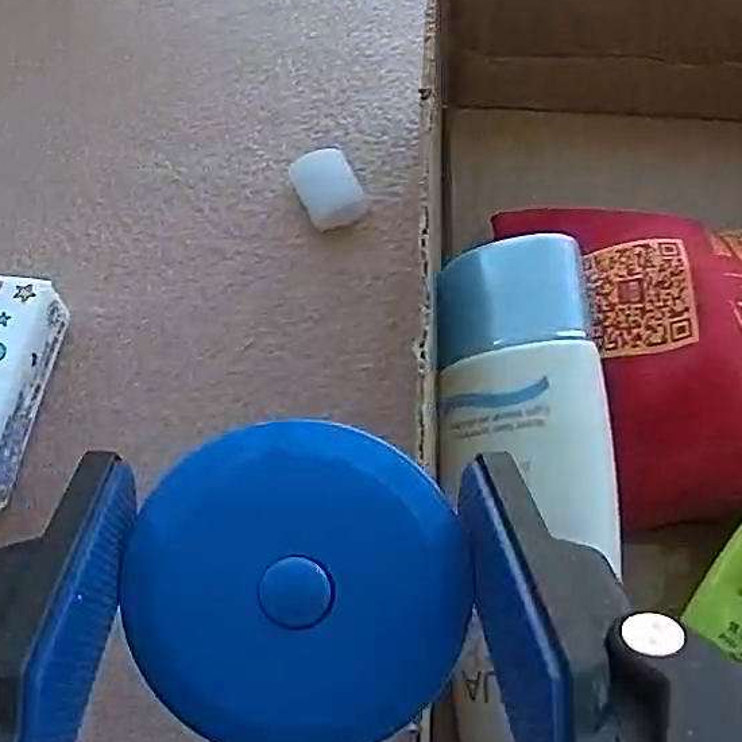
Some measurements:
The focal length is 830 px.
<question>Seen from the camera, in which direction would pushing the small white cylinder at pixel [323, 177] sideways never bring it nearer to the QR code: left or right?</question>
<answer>left</answer>
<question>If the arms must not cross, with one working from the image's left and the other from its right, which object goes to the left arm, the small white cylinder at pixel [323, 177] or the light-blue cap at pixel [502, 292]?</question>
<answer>the small white cylinder</answer>
